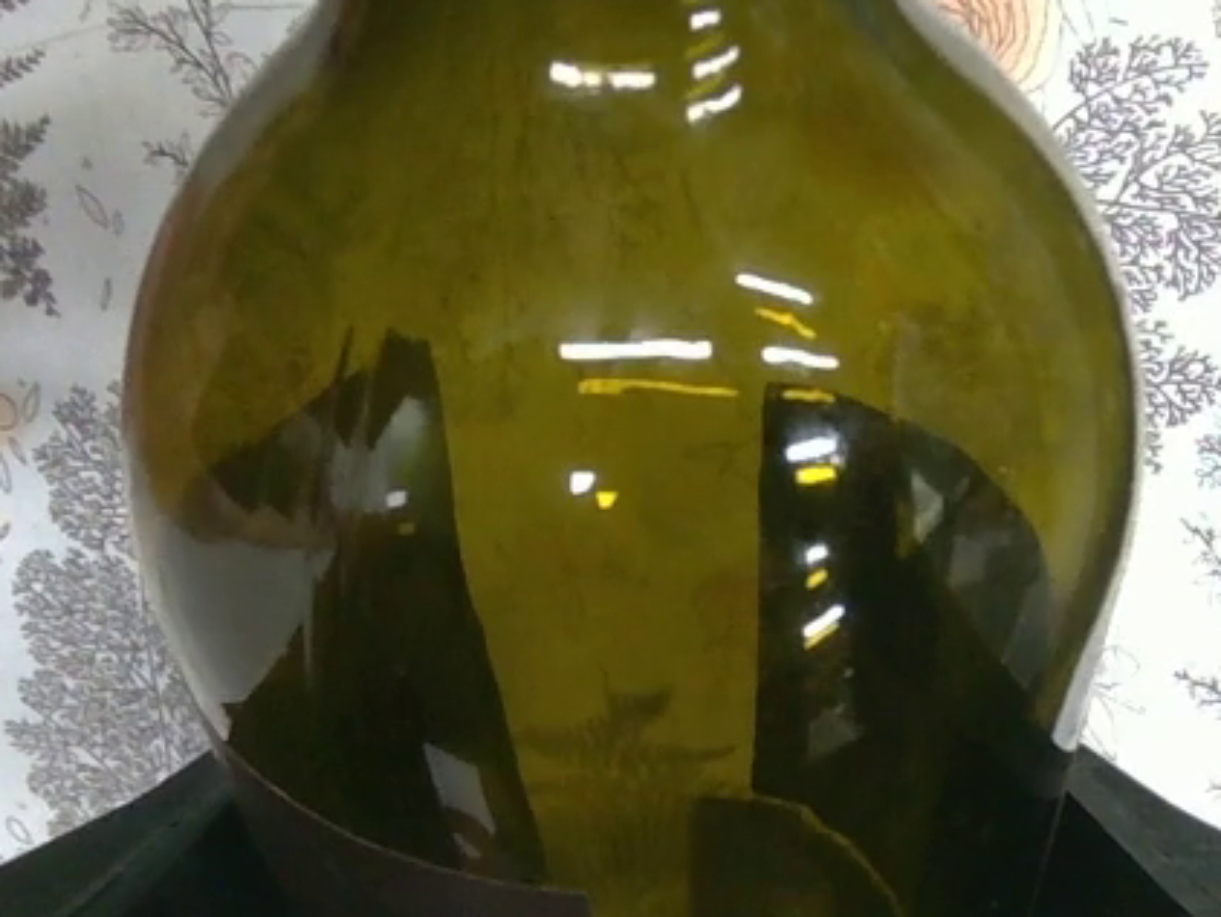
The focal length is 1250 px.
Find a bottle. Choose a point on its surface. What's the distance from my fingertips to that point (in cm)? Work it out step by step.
Where the fingertips would meet: at (676, 726), depth ≈ 14.9 cm
Bottle: at (632, 432), depth ≈ 6.5 cm
Ahead = object depth - fingertip depth = 6.5 - 14.9 = -8.4 cm
Right of the fingertips ≈ -0.1 cm
Down from the fingertips ≈ -2.6 cm
Total distance = √(ahead² + right² + down²) = √((-8.4)² + (-0.1)² + (-2.6)²) = 8.8 cm
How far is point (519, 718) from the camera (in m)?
0.07
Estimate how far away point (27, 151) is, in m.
0.26
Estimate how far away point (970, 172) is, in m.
0.07
